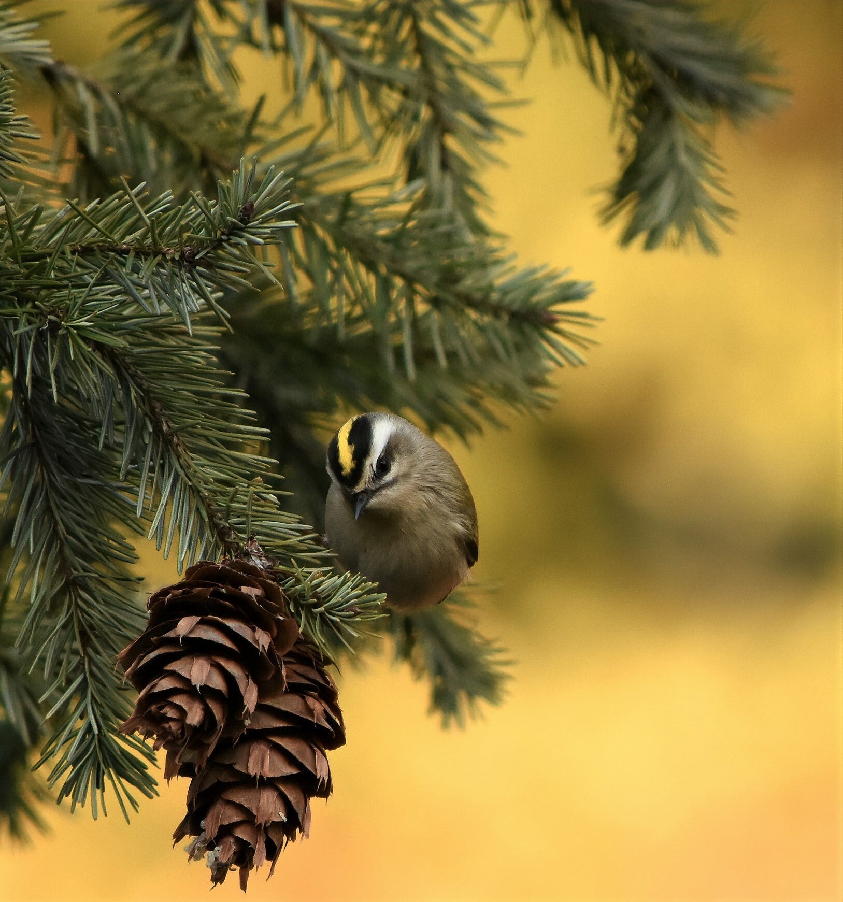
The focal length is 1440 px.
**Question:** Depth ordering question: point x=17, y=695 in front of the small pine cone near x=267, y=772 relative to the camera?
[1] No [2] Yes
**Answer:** 1

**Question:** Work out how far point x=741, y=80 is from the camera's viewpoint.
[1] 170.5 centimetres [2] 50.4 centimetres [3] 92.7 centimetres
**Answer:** 2

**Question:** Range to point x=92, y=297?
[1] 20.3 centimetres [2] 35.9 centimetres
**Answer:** 2

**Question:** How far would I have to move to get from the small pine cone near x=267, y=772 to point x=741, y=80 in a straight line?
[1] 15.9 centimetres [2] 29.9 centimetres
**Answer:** 2

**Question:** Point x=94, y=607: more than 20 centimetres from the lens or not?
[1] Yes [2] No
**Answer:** 1

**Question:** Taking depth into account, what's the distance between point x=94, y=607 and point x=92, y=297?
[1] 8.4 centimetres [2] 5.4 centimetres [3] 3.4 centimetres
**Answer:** 1

